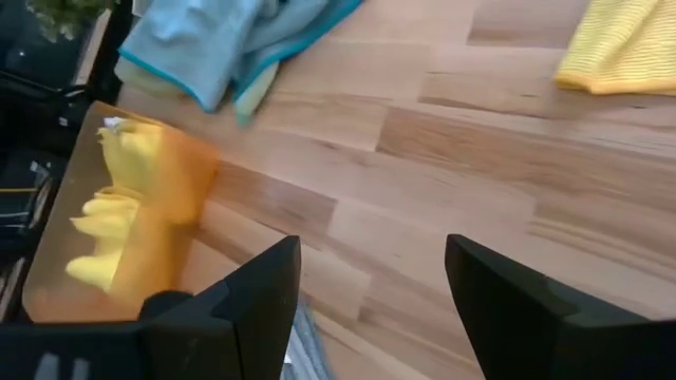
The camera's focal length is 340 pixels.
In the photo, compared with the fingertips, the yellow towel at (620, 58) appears higher.
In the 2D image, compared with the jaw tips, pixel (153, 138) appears higher.
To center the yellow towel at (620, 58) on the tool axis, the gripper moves 0.144 m right and 0.059 m up.
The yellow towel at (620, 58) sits 0.189 m from the gripper's fingertips.
